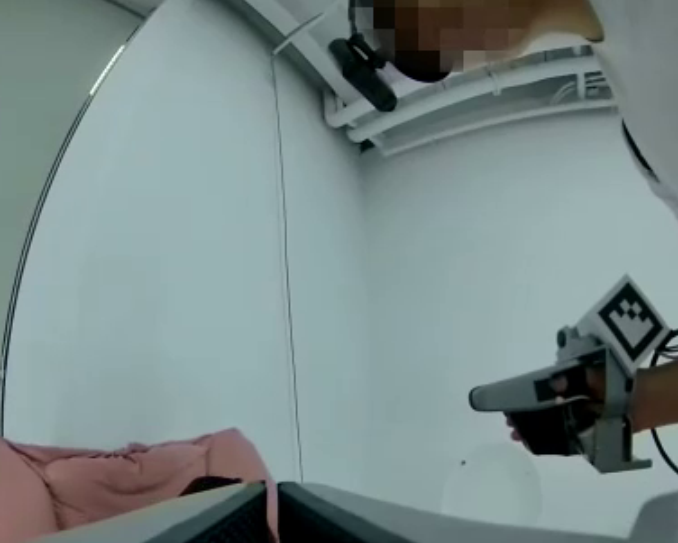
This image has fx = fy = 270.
Depth to the spot at [78, 248], please. (in meters)
=> 0.422
Compare the depth of the spot at [89, 278] and the spot at [455, 175]; which is closer to the camera?
=> spot at [89, 278]
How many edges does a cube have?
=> Twelve edges
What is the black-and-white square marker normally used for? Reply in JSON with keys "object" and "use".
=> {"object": "black-and-white square marker", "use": "letting a camera track position and orientation"}
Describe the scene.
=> A tilted, low view of a room with pale walls and white pipes and beams near the ceiling. A person wearing a light top leans in from the upper right, with a hand holding a grey gripper device that carries a black-and-white square marker. Pink fabric lies at the lower left, and the camera's own gripper jaws show along the bottom edge.
Judging from the image, how far is the spot at [78, 248] from the point at [87, 487]? (in meters)
=> 0.490
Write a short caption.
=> A person holds a grey gripper device in a pale-walled room, seen from a low camera.
Which of these two is further from the camera: the spot at [484, 199], the point at [87, 487]?
=> spot at [484, 199]
